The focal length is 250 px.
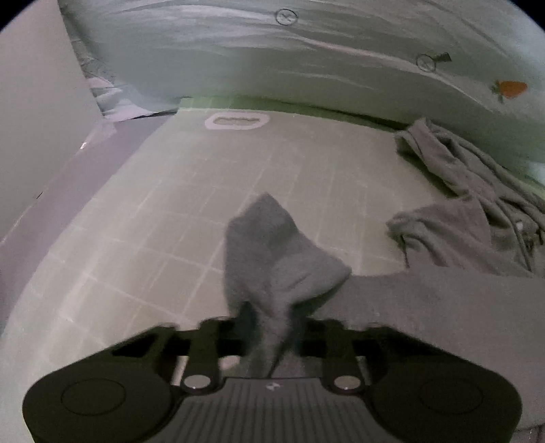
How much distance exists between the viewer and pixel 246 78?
339mm

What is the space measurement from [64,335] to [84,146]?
1.328 feet

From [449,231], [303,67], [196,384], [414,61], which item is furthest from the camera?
[303,67]

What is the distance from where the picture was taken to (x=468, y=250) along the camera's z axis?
178 millimetres

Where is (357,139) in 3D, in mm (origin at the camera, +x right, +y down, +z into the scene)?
(117, -146, 314)

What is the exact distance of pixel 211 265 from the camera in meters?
0.198

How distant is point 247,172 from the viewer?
27.2 centimetres

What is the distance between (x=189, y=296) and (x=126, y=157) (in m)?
0.270

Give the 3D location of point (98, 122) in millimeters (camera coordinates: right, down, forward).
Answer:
(-367, -263, 401)

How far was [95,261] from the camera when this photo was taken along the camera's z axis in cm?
20.5

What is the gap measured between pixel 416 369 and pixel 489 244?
0.687 ft

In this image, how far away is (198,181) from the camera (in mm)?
267

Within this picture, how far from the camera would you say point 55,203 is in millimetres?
275

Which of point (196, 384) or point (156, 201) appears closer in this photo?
point (196, 384)

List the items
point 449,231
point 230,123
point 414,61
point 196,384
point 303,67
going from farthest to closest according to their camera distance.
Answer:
point 230,123, point 303,67, point 414,61, point 449,231, point 196,384

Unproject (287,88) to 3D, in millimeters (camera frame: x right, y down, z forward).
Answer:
(24, -242, 338)

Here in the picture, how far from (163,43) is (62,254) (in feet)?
1.189

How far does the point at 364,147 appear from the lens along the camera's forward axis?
302 mm

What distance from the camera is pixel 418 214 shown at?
195 mm

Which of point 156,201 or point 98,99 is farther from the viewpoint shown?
point 98,99

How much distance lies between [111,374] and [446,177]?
32.2 centimetres

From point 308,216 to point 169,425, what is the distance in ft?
0.668
